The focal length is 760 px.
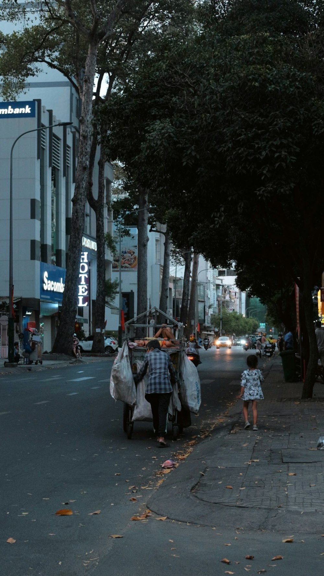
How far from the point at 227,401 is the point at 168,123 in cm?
729

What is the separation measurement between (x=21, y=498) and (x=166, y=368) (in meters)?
4.25

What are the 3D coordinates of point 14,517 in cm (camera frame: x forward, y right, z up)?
(671, -130, -203)

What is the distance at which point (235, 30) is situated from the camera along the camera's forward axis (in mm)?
19469

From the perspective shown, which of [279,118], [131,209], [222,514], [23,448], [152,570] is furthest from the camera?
[131,209]

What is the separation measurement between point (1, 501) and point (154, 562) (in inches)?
102

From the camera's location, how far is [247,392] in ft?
40.0

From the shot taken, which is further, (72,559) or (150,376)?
(150,376)

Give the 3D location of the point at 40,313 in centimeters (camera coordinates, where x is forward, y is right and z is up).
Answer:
(5341, -857, -177)

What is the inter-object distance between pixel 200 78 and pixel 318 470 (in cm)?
1017

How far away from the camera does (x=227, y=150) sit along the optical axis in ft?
48.5

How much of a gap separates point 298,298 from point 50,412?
13130 mm

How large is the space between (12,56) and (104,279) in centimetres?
1547

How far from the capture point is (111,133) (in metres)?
17.2

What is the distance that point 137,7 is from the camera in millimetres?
41938

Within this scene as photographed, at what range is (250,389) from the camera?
12.2 meters

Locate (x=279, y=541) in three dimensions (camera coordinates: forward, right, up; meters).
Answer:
(5.75, 0.89, -1.93)

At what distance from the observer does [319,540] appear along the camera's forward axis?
574 cm

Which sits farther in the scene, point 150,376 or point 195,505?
point 150,376

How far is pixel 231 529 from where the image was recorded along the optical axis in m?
6.20

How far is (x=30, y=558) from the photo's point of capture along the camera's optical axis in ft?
17.8

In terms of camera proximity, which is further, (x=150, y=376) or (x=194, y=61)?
(x=194, y=61)

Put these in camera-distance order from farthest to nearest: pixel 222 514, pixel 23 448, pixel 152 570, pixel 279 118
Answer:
pixel 279 118
pixel 23 448
pixel 222 514
pixel 152 570
